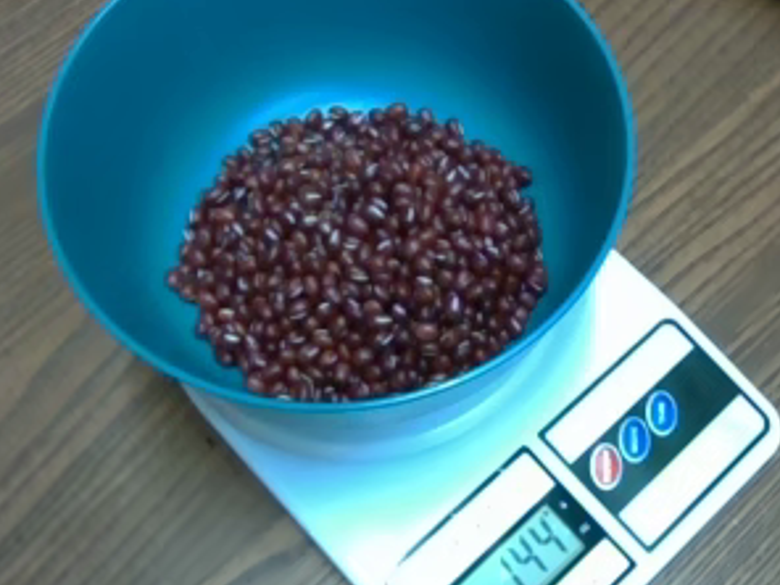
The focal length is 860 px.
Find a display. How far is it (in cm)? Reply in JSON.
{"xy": [520, 567], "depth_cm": 28.8}
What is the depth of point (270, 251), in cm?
27.8
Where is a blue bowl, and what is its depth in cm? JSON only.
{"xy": [299, 17], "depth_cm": 29.3}
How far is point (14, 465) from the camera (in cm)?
30.9
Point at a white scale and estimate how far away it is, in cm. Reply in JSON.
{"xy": [509, 512], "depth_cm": 29.2}
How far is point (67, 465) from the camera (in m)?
0.310
